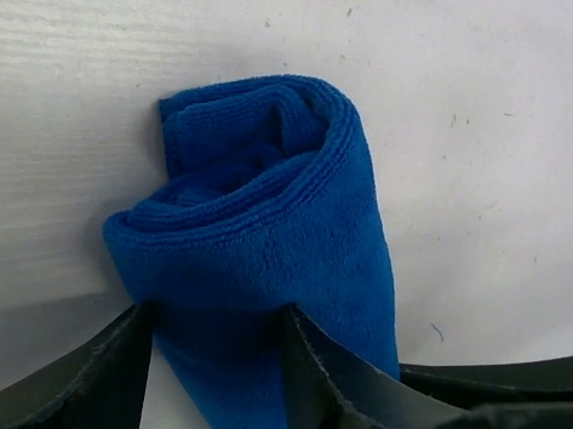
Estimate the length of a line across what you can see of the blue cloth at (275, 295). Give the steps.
Actual size ≈ 7.9 cm
Opposite edges: (160, 318), (391, 274)
Size in pixels = sqrt((391 - 160)^2 + (318 - 274)^2) = 235 px
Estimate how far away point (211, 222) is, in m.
0.129
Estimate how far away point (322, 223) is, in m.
0.135
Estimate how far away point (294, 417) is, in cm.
11.3
